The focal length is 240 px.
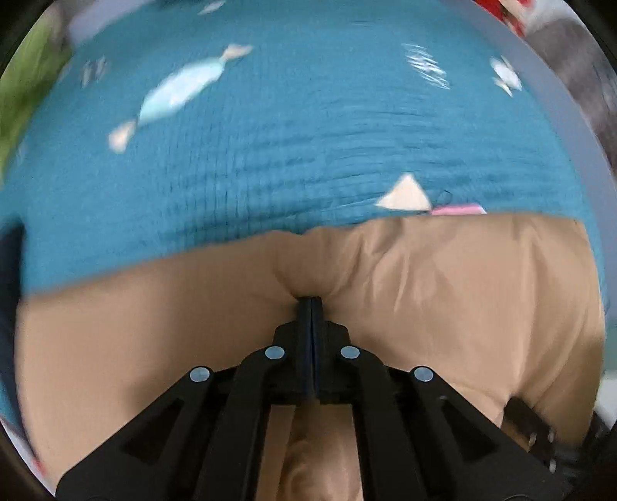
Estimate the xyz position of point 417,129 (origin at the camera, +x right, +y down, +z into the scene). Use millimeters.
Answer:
(93, -103, 170)

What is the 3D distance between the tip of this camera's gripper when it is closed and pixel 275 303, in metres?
0.023

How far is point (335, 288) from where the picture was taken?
0.403 feet

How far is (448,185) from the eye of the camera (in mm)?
159

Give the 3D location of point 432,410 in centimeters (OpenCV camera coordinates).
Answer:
(3.5, 4.6, 4.9)

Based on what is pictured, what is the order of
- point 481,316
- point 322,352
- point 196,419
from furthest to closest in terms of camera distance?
point 481,316
point 322,352
point 196,419

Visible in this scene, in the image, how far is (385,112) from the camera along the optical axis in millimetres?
172

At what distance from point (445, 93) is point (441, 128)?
0.212 feet

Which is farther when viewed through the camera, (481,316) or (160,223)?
(160,223)

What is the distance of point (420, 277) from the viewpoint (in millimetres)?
123

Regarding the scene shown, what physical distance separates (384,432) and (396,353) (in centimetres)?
7.4

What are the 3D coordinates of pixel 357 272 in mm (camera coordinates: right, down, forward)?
(26, 12, 125)

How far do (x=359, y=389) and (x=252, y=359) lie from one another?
0.118 ft

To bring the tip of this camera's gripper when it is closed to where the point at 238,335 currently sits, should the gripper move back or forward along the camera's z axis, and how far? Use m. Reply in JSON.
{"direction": "back", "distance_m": 0.021}

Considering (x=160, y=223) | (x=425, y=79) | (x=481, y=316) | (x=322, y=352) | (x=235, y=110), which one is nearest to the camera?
(x=322, y=352)

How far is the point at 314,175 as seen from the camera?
0.509 ft

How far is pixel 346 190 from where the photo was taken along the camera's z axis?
154 mm

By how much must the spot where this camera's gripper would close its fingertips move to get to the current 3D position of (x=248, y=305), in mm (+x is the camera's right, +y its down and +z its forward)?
(-30, -6, -16)

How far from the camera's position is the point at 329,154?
15.9cm

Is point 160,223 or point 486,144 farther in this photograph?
point 486,144

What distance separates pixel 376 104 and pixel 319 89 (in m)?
0.051

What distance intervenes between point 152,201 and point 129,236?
3.2 cm

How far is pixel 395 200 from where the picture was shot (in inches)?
6.06

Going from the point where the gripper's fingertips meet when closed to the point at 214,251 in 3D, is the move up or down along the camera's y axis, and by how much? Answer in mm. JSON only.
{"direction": "up", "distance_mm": 33}

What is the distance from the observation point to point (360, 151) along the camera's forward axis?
0.161m

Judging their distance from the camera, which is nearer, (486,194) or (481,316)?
(481,316)

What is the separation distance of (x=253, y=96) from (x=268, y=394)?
0.683 ft
